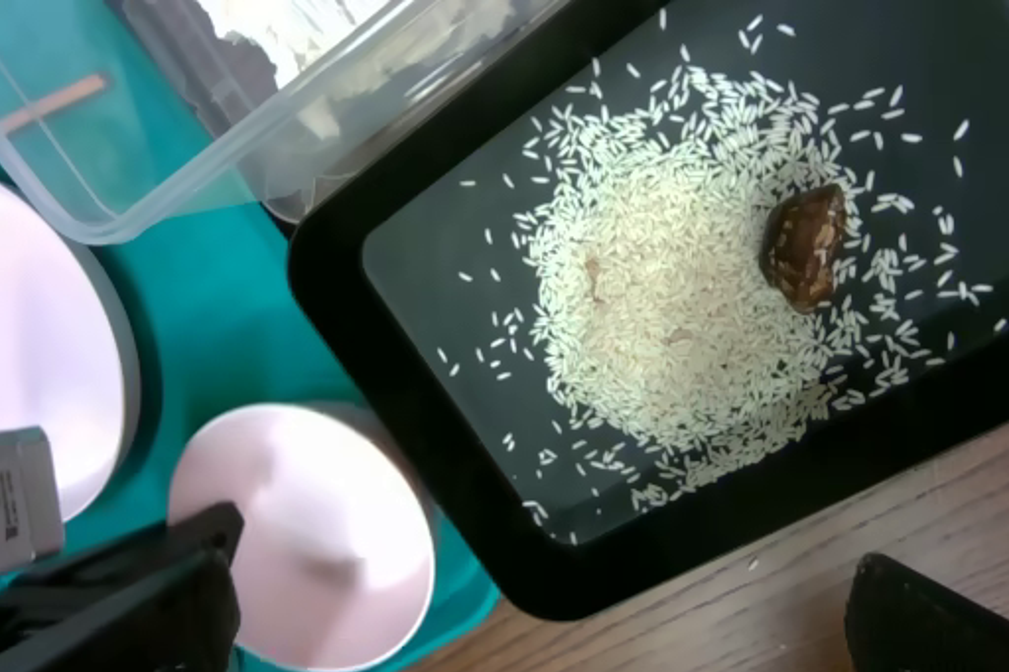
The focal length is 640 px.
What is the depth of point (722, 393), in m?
0.254
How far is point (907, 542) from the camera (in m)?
0.258
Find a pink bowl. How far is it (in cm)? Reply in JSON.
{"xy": [336, 550], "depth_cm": 30.3}
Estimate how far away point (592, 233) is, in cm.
24.8
